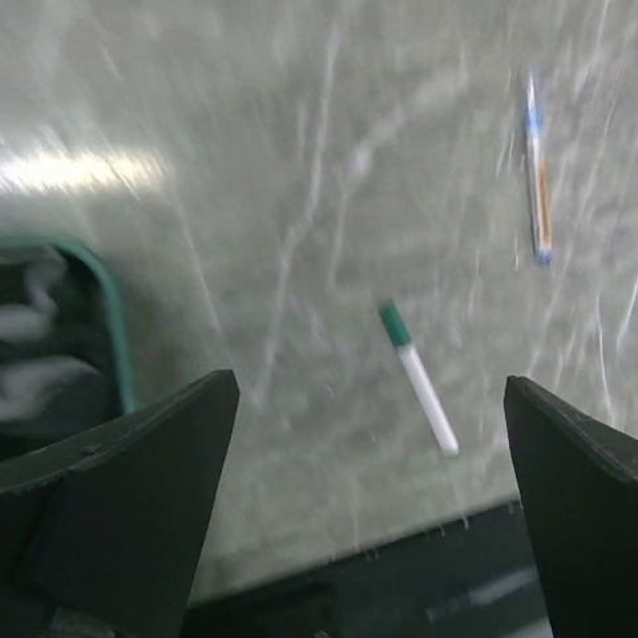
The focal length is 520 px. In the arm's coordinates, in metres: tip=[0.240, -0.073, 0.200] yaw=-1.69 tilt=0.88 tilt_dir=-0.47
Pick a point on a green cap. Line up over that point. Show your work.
Green cap: at (394, 324)
Where the gripper would land: (266, 330)
Error right in the picture ≈ 0.082 m
Error up in the picture ≈ 0.002 m
Picture right, in the arm's axes = (cos(yaw), sin(yaw)) = (cos(-1.69), sin(-1.69)) = (-0.119, -0.993)
Picture up, in the arm's axes = (-sin(yaw), cos(yaw)) = (0.993, -0.119)
Move = error right × picture right + error up × picture up = 0.082 × (-0.119, -0.993) + 0.002 × (0.993, -0.119) = (-0.008, -0.082) m
Goal = tip + move = (0.240, -0.073) + (-0.008, -0.082) = (0.232, -0.155) m
Length of the move = √((-0.008)² + (-0.082)²) = 0.082 m
Lined up to begin with (within 0.02 m)? 0.082 ≥ 0.02, so no
